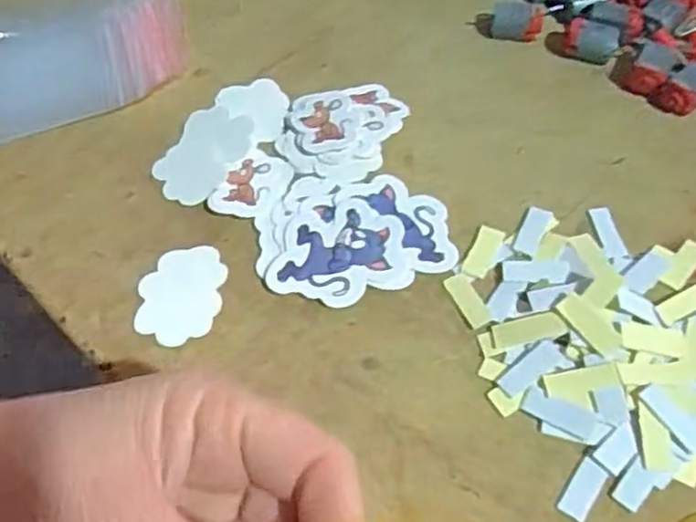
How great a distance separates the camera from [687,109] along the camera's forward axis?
367 mm

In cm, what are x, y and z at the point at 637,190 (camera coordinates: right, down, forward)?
(13.8, -3.4, 34.6)

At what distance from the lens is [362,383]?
29.9 cm

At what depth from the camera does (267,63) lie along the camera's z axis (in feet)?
1.344

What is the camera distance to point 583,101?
38.4 centimetres

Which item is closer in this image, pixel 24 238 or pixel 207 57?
pixel 24 238

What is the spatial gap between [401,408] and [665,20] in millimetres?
268

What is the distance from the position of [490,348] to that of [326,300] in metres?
0.073

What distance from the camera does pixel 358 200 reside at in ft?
1.133

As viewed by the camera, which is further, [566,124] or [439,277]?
[566,124]

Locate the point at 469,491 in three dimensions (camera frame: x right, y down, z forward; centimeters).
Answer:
(4.6, 8.6, 27.0)

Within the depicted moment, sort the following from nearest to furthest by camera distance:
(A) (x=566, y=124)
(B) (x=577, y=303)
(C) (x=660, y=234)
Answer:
(B) (x=577, y=303)
(C) (x=660, y=234)
(A) (x=566, y=124)

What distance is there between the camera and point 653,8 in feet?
1.314

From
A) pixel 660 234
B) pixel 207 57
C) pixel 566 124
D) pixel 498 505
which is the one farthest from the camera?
pixel 207 57

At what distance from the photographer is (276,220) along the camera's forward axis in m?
0.343

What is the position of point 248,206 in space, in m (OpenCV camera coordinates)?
(-0.048, -0.026, 0.349)

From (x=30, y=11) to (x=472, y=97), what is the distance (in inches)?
10.88

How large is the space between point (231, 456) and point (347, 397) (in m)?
0.104

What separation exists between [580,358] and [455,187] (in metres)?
0.106

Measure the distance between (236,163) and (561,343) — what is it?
178 mm

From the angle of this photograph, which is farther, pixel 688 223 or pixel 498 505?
pixel 688 223

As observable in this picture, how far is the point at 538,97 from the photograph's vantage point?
0.388 metres

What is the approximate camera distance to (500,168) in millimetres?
358
